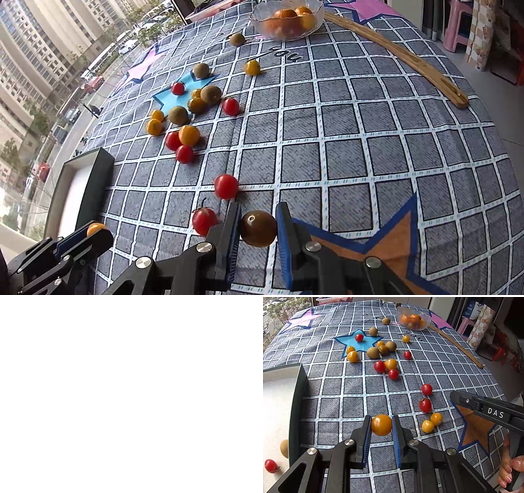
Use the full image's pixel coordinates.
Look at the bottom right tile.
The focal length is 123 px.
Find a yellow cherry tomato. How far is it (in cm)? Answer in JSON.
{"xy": [381, 424], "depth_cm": 10.7}
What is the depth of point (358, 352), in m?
0.274
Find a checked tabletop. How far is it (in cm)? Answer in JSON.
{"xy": [345, 390], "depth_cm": 20.8}
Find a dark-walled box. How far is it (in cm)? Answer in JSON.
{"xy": [296, 402], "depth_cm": 15.9}
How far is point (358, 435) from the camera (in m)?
0.085
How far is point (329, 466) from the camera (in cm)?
5.1
